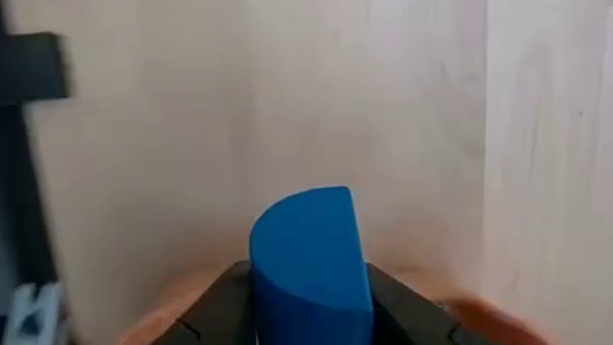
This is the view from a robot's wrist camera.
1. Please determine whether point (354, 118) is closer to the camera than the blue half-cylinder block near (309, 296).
no
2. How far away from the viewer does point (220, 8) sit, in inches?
Point (220, 8) sits about 7.3 inches away.
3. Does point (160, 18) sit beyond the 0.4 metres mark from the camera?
no
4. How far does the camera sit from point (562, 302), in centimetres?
I'd say 22.6 centimetres.
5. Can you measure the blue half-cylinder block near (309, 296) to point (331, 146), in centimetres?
Around 12.6 centimetres.
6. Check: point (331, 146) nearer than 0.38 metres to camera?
yes
